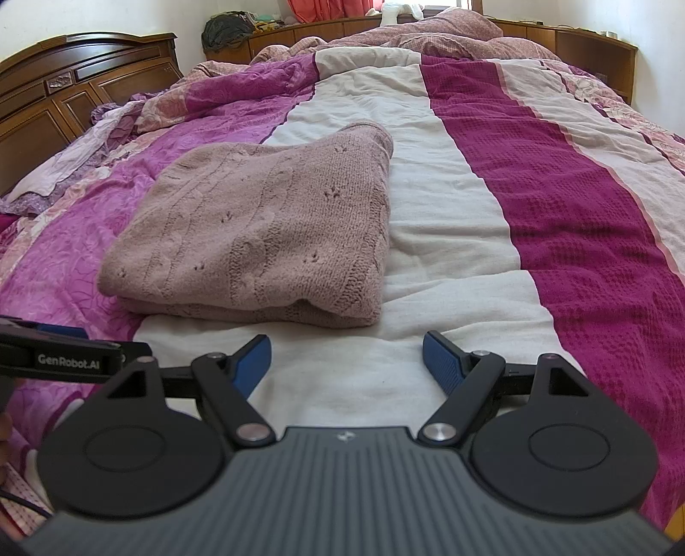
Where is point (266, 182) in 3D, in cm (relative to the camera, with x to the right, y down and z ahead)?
(-6.1, -6.2, 23.0)

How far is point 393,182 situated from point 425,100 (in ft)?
1.326

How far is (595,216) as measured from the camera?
0.712 ft

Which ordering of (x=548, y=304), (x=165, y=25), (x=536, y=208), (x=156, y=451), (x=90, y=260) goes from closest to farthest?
(x=156, y=451) → (x=548, y=304) → (x=536, y=208) → (x=90, y=260) → (x=165, y=25)

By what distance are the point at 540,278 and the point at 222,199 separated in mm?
236

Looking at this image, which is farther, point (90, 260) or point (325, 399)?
point (90, 260)

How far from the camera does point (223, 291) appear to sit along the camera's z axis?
0.597 feet

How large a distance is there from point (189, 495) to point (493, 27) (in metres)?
1.408

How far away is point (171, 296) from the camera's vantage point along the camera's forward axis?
0.608 ft

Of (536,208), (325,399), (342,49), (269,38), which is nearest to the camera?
(325,399)

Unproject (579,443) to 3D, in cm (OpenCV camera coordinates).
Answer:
(4.6, 3.6, 4.3)

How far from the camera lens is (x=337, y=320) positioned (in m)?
0.172

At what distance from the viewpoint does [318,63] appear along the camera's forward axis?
721 mm

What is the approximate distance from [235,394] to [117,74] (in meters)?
1.942

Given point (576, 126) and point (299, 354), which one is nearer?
point (299, 354)

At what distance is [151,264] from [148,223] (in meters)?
0.048

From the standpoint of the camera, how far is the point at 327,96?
673 millimetres

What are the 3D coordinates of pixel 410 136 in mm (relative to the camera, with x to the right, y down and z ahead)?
(86, -175, 406)

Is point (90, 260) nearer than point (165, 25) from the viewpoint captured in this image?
Yes

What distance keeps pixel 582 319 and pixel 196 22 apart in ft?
9.878

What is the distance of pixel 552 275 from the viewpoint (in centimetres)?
17.8

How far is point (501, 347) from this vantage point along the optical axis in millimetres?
142

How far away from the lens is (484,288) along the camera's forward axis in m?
0.179
